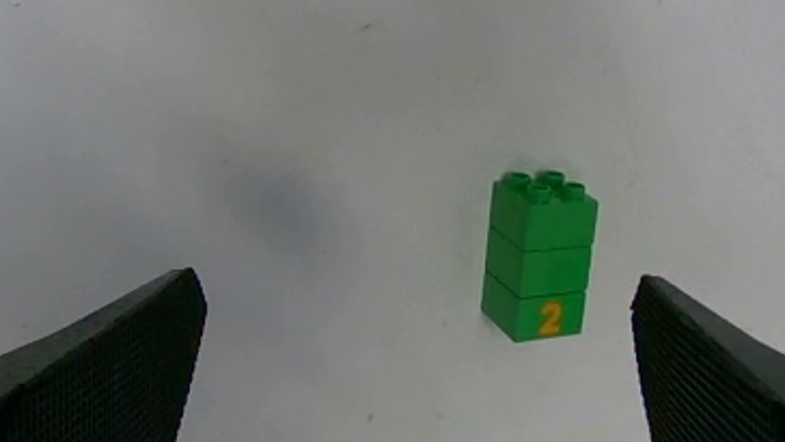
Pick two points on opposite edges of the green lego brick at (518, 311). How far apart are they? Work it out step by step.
Physical size ≈ 4.1 cm
Edge pixels: (482, 304), (581, 324)
Apparent size = sqrt((581 - 482)^2 + (324 - 304)^2) = 101 px
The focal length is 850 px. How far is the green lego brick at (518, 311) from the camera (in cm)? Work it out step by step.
Distance from the camera = focal length * physical size / apparent size = 850 * 4.1 / 101 = 34.5 cm
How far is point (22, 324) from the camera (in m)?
0.287
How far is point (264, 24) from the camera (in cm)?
29.0
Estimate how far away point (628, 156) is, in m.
0.368
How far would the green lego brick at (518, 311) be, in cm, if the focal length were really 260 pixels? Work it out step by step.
Distance from the camera = focal length * physical size / apparent size = 260 * 4.1 / 101 = 10.6 cm
